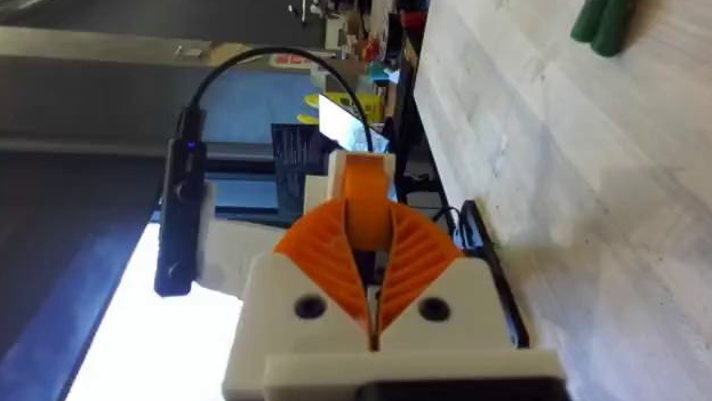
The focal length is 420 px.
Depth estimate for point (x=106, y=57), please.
250 cm
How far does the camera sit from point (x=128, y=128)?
276 cm
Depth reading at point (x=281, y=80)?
238 cm
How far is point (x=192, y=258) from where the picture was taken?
31 cm
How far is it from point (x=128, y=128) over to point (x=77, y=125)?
36 cm
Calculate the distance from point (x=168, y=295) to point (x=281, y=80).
222 cm
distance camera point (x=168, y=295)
31 cm
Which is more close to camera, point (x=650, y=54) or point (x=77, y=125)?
point (x=650, y=54)
